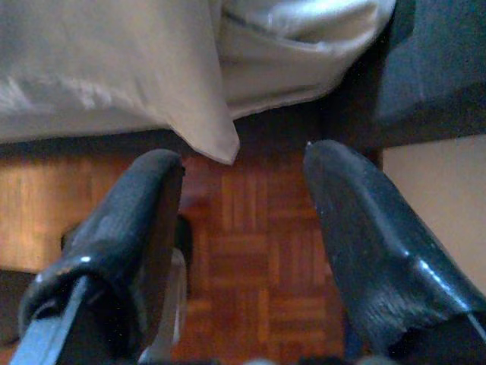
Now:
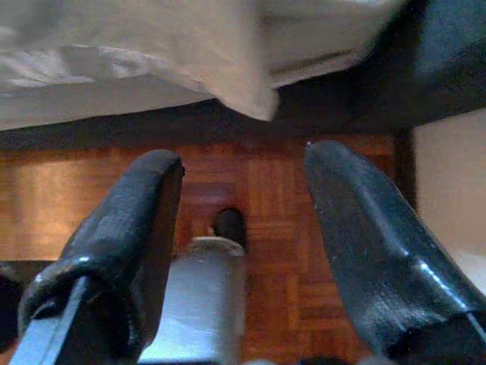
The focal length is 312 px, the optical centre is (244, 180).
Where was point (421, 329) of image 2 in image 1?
on the gripper
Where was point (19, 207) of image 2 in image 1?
out of view
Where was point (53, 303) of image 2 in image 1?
on the gripper
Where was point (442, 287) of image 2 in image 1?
on the gripper
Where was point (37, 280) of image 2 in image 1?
on the gripper
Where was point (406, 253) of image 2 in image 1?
on the gripper
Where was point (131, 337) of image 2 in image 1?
on the gripper
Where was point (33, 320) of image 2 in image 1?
on the gripper
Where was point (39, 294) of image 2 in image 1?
on the gripper
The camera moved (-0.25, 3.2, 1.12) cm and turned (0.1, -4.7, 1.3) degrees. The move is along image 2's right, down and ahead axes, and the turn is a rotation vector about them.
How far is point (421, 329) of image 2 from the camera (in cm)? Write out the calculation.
Match in image 1: it moves with the camera, so can't triangulate
Depth ≈ 5.5 cm
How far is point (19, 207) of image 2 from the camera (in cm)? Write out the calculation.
Match in image 1: out of view, so can't triangulate
Depth ≈ 71.4 cm
